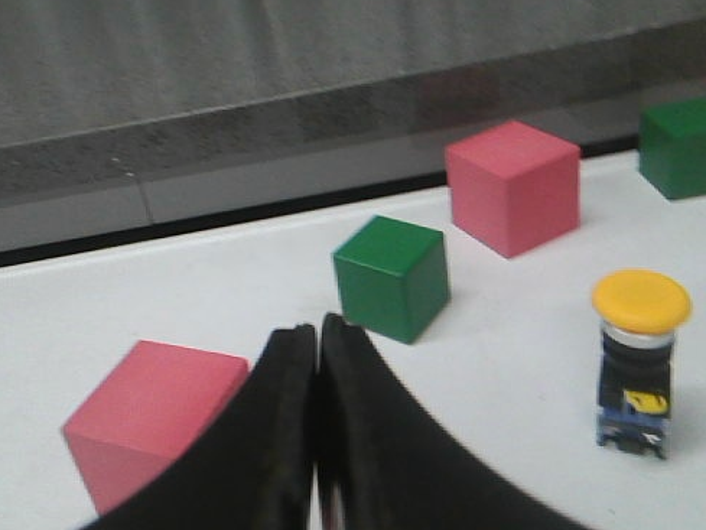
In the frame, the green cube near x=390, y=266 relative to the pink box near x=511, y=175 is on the left.
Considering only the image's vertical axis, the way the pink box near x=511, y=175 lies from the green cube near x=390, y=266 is up.
